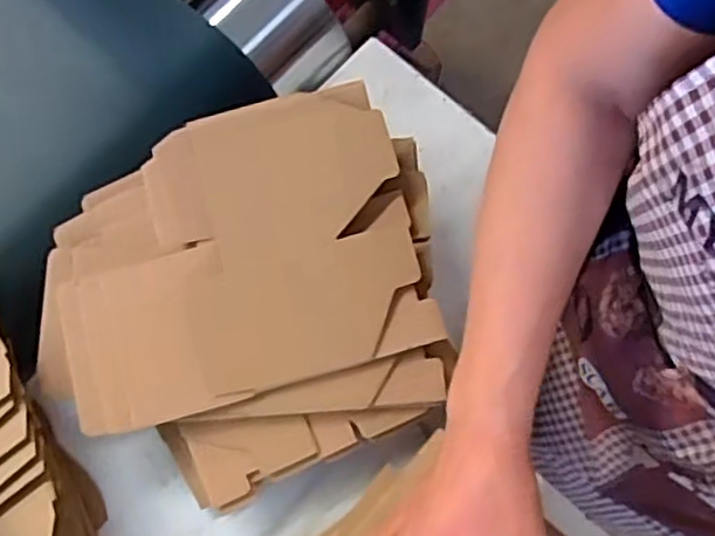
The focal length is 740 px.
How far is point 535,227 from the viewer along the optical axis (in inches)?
16.53

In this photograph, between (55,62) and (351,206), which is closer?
(351,206)

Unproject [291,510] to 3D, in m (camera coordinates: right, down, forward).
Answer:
(-0.049, 0.182, 0.549)

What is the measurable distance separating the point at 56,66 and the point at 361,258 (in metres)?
0.314

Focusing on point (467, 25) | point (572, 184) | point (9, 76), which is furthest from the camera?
point (467, 25)

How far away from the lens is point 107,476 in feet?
1.826

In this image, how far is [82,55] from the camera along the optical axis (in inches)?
24.04

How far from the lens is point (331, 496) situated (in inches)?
21.69

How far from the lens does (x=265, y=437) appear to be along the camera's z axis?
0.524 metres

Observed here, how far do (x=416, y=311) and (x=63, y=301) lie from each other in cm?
25.5

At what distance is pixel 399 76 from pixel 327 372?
0.280 m

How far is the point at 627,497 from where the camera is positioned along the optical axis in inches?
24.90

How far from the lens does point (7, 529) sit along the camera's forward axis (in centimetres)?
47.4

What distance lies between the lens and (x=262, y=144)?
0.528 meters

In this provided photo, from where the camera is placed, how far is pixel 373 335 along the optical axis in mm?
519

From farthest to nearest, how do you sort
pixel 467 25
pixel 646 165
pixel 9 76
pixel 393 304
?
pixel 467 25
pixel 9 76
pixel 393 304
pixel 646 165

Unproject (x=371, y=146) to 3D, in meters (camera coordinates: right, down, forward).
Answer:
(0.010, -0.088, 0.534)

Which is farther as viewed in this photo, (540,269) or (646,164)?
(540,269)

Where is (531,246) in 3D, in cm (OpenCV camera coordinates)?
(9.9, -1.2, 42.2)

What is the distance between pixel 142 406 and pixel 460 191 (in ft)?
1.002

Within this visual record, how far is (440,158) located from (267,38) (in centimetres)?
20.2

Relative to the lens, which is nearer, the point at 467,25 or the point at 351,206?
the point at 351,206

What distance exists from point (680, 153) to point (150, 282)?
365 millimetres
